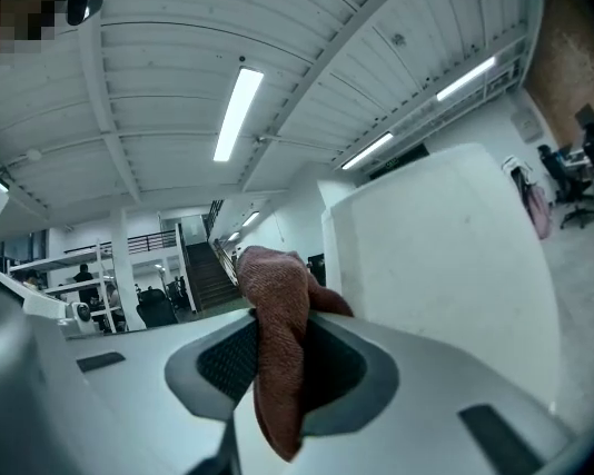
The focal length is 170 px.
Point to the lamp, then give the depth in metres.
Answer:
(368, 150), 2.702 metres

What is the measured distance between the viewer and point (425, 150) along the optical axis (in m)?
3.221

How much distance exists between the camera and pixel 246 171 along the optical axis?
2914 millimetres

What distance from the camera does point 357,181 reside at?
417.5cm

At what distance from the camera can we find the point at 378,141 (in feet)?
8.186

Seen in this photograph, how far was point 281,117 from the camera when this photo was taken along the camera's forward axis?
6.105ft

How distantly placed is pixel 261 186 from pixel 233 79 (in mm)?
2503

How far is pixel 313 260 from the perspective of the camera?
12.038ft

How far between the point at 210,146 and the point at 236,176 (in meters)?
1.008

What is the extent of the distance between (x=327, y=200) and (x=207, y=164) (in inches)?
91.26

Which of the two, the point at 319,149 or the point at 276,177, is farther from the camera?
the point at 276,177

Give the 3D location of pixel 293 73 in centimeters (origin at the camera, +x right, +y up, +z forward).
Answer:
(-0.7, 173.9, 134.1)

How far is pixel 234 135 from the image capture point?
1.507 meters

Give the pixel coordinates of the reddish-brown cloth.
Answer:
[276, 337]

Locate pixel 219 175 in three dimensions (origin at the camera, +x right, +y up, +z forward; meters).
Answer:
(-1.413, 1.143, 2.772)

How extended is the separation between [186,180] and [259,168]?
1.358m

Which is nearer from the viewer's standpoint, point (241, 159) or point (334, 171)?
point (241, 159)

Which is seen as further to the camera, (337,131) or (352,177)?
(352,177)

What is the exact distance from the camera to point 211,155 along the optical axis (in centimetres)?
219.3
